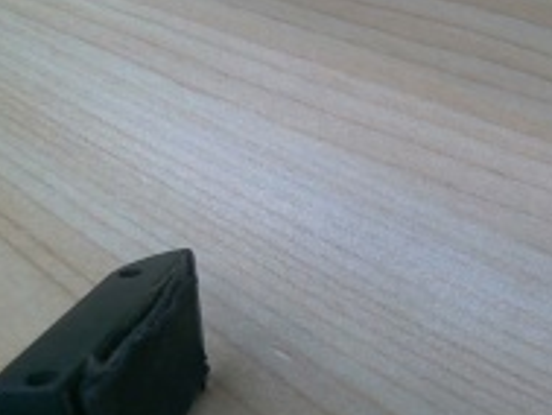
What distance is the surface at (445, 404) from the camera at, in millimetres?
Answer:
96
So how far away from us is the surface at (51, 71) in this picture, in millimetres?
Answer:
146
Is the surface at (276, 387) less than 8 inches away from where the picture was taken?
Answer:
yes
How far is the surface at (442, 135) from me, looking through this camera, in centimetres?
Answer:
12.2
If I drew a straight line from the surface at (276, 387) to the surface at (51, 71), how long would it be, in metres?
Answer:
0.086
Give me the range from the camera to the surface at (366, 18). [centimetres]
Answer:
14.1
